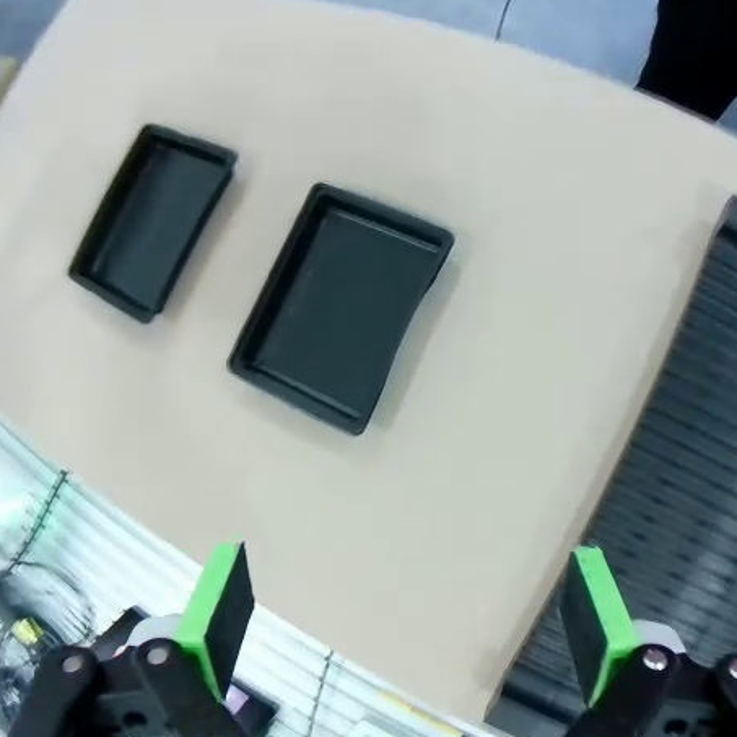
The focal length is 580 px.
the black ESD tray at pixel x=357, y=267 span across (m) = 0.128
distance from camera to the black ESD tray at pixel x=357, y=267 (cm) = 51.1
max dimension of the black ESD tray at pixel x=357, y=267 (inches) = 7.3
